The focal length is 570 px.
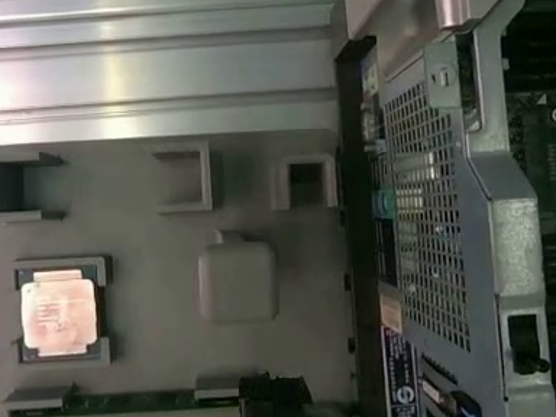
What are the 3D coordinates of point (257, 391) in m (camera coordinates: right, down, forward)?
(-0.006, 0.049, 0.156)

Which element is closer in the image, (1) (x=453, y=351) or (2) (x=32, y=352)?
(1) (x=453, y=351)

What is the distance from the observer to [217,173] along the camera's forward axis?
13.24 inches

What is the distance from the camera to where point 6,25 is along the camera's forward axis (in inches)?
13.56

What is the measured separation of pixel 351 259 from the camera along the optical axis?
35.0 centimetres

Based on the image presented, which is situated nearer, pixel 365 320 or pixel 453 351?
pixel 453 351

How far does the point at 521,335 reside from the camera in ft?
0.65

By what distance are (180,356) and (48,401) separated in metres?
0.08

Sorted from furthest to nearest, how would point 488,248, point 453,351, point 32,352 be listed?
1. point 32,352
2. point 453,351
3. point 488,248

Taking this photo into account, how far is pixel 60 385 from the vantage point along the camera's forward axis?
0.34 m

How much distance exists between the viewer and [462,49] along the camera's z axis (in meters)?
0.21

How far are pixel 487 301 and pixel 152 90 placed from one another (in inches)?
9.31

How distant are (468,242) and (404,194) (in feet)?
0.24

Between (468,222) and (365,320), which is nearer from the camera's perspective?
(468,222)

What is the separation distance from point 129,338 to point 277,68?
0.19 m

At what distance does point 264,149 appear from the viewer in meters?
0.35

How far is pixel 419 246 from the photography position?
275 mm

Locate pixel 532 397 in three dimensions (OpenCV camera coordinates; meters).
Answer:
(0.084, 0.063, 0.199)

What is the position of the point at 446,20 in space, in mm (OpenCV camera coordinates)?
(60, -67, 207)

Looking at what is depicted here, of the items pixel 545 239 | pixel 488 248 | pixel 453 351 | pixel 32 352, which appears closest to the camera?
pixel 488 248

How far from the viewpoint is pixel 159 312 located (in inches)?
13.72

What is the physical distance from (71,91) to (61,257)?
0.10 m

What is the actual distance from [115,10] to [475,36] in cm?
23.2
